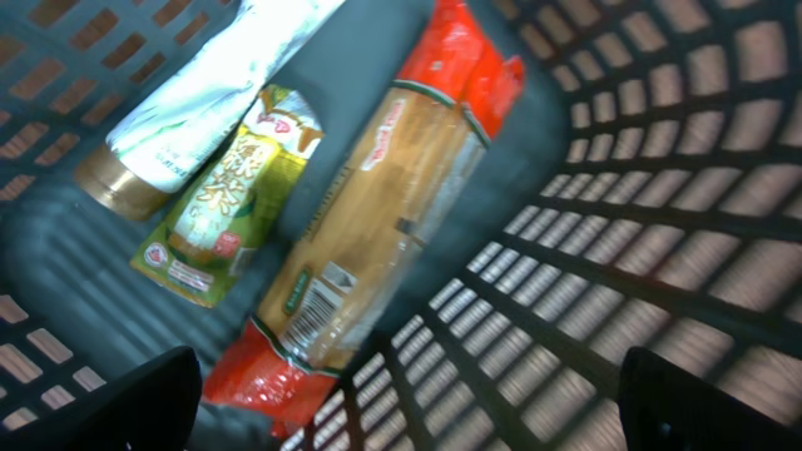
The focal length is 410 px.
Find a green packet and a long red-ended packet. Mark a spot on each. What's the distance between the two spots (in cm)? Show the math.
Green packet: at (232, 194), depth ≈ 23.2 cm
Long red-ended packet: at (375, 214), depth ≈ 24.6 cm
Difference across the image ≈ 8.1 cm
Depth difference = 24.6 - 23.2 = 1.4 cm
Distance = √(difference across the image² + depth difference²) = √(8.1² + 1.4²) = 8.2 cm
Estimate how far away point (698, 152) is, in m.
0.181
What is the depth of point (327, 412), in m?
0.275
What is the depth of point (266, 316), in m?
0.256
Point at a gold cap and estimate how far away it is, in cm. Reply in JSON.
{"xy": [120, 184], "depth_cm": 22.6}
